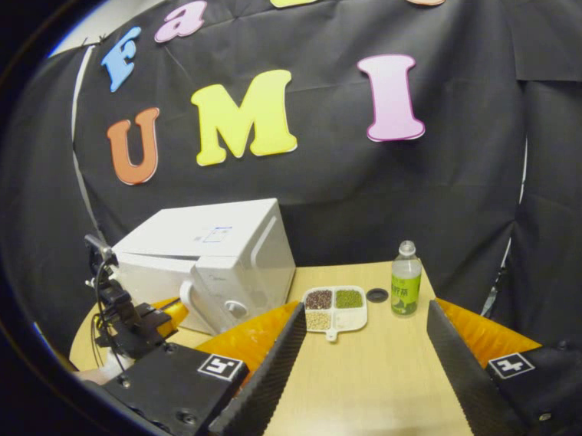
Query: How far does the tray near x=334, y=309 lie from the point of view of this shot? [meters] Just the number.
Result: 0.543
Query: I'm wondering how far the spot at x=534, y=330 is from the spot at x=284, y=146. [meters] Just the number.
Result: 1.141
Query: I'm trying to figure out if the small dark cap near x=377, y=295 or the microwave near x=210, y=258 is closer to the camera. Which?
Result: microwave
Query: If I drew a straight line from the spot at x=235, y=49 to the small dark cap near x=377, y=295, how long would it be? [meters] Just the number.
Result: 0.970
Query: Say how much deeper the spot at x=513, y=190 sits than the green-labelled bottle near x=406, y=277. [meters] Just the number.
Result: 0.158
Query: If you stretched a string from the green-labelled bottle near x=406, y=277 straight to the microwave near x=210, y=258, how long would it be? [meters] Just the number.
Result: 0.368
Query: Give the depth of the spot at x=235, y=49 relative to the camera. [meters] Just the number.
Result: 0.633
Query: In this picture, how far from the camera is the spot at x=284, y=146? [meters] Just the number.
Result: 0.738
